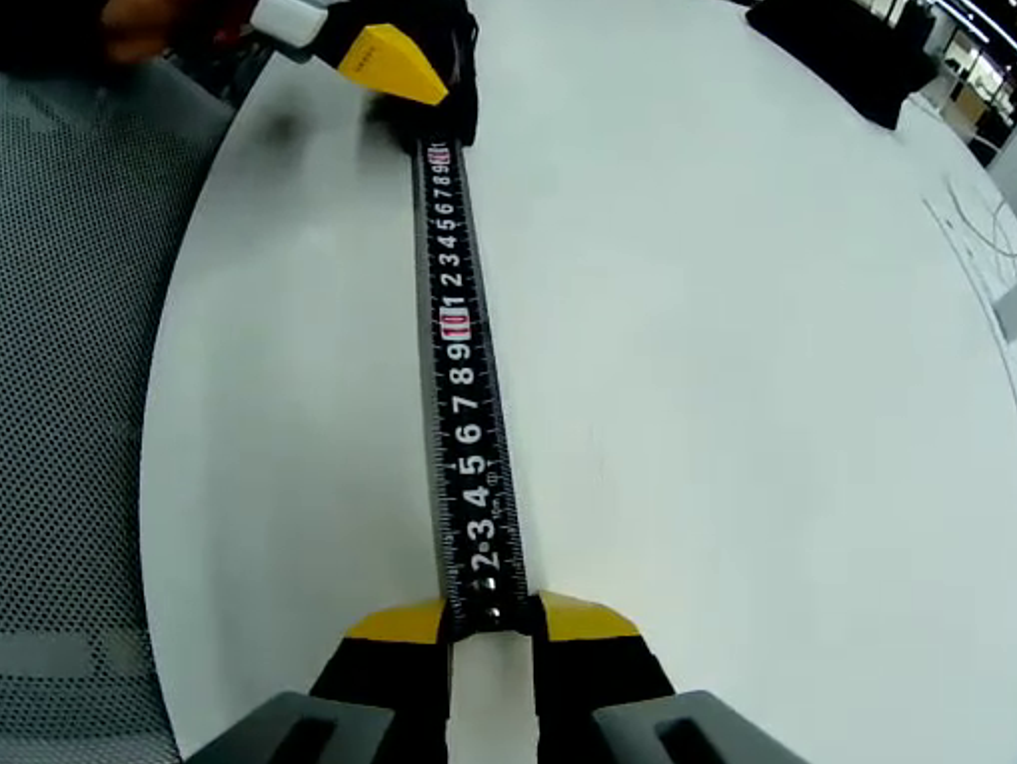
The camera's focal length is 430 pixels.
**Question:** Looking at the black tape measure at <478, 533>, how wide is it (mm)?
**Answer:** 23

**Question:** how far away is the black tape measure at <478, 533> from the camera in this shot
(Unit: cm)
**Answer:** 12.1

